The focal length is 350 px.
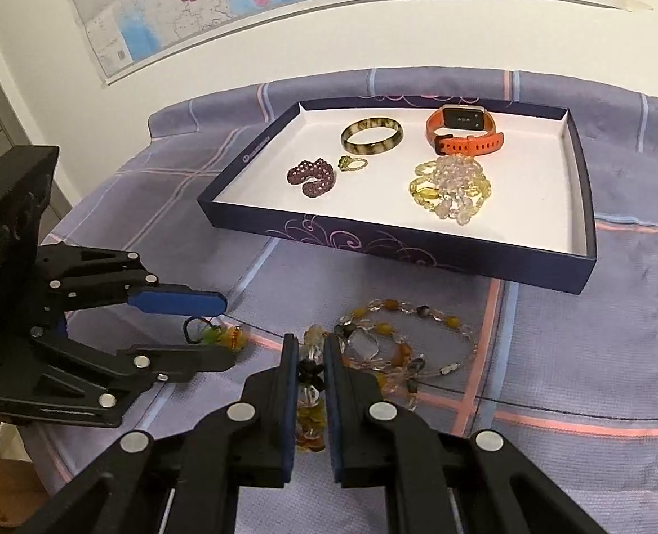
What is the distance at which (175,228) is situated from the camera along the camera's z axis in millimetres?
318

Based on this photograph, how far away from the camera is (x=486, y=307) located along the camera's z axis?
18.1 centimetres

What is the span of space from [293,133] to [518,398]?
1.142ft

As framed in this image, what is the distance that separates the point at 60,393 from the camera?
11.1 cm

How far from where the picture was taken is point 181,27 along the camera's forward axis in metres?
0.43

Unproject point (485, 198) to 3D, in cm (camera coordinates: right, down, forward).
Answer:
(11.6, -4.9, 23.4)

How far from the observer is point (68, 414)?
10.7 cm

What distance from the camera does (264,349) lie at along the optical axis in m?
0.20

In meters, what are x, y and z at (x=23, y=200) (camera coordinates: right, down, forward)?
(-0.137, -0.029, 0.108)

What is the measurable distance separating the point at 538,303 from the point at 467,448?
0.443 feet

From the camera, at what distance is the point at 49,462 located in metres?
0.16

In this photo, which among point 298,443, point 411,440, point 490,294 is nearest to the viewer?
point 411,440

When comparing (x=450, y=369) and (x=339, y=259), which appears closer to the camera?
(x=450, y=369)

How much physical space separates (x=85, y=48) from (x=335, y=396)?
91.3cm

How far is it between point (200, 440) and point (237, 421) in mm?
11

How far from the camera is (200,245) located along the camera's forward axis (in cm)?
28.8

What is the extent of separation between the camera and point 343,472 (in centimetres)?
6.8

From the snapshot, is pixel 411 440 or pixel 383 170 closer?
pixel 411 440

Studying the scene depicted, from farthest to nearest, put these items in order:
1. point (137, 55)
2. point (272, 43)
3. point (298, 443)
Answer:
1. point (137, 55)
2. point (272, 43)
3. point (298, 443)

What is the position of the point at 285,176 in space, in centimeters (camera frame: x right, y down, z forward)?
(-4.1, -8.7, 32.3)

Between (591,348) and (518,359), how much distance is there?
4.6 centimetres

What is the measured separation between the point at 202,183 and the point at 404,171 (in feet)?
0.73

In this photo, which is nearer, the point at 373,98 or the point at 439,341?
the point at 439,341
